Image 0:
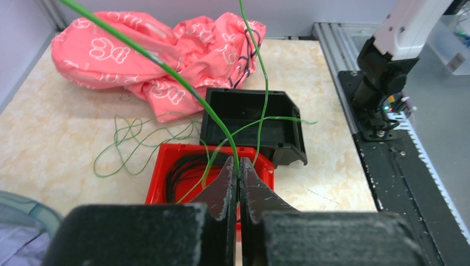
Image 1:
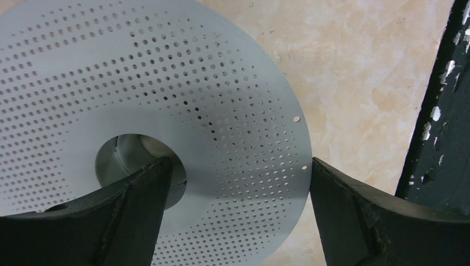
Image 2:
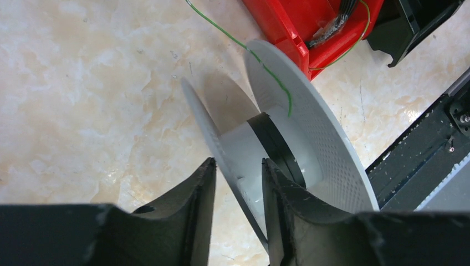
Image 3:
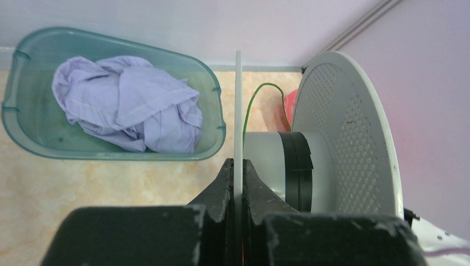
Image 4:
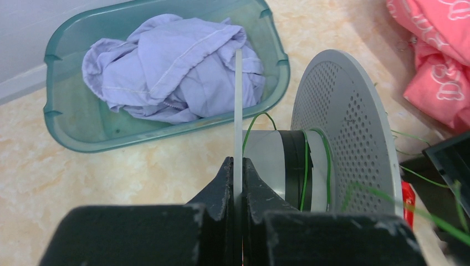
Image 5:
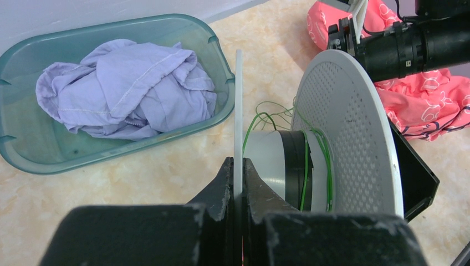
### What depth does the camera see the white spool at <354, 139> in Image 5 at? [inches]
5.0 inches.

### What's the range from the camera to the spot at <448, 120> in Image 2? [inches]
15.4 inches.

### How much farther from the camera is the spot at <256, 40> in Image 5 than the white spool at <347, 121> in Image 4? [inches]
17.6 inches.

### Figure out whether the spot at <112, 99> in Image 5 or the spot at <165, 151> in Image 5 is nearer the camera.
The spot at <112, 99> in Image 5.

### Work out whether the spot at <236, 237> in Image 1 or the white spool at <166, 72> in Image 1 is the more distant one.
The spot at <236, 237> in Image 1.

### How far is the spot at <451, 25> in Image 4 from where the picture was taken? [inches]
13.9 inches.

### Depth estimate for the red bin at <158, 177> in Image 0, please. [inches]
13.1 inches.

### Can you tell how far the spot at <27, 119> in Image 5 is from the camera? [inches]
15.6 inches.

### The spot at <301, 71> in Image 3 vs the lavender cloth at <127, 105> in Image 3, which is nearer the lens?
The lavender cloth at <127, 105> in Image 3.

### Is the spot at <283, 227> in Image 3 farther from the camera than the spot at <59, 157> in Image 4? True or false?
False.

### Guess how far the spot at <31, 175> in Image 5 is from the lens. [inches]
15.7 inches.

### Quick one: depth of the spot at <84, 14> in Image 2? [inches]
10.2 inches.

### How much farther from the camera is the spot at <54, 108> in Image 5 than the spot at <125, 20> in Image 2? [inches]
4.9 inches.

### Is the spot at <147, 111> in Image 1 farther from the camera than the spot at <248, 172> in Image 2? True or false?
False.

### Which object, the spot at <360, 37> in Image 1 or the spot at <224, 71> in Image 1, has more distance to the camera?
The spot at <360, 37> in Image 1.

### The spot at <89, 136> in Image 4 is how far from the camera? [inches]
15.4 inches.

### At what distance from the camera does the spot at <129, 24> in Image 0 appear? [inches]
17.0 inches.

